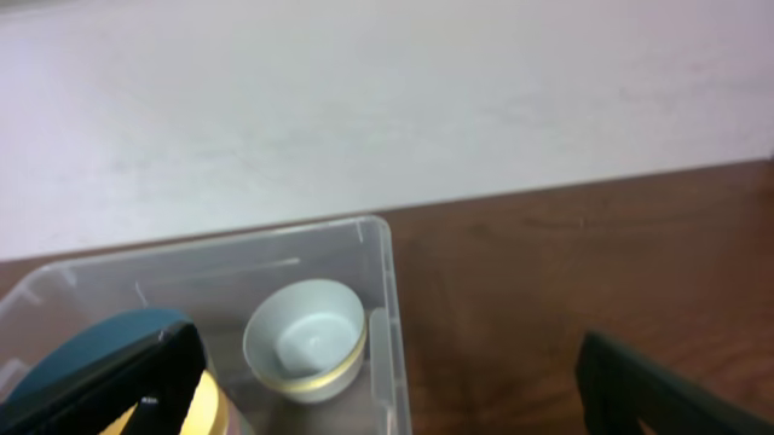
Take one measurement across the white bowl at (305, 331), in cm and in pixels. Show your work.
Actual size ≈ 12.2 cm
Opposite edges: (304, 280), (304, 402)
Apparent size = 402 − 280 = 122 px
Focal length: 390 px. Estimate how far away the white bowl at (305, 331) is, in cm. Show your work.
Depth = focal length × actual size / apparent size = 390 × 12.2 / 122 = 39.0 cm
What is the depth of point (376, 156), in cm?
57.1
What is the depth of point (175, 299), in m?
0.442
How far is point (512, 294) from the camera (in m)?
0.465
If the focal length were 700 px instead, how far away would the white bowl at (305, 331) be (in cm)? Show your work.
Depth = focal length × actual size / apparent size = 700 × 12.2 / 122 = 70.0 cm
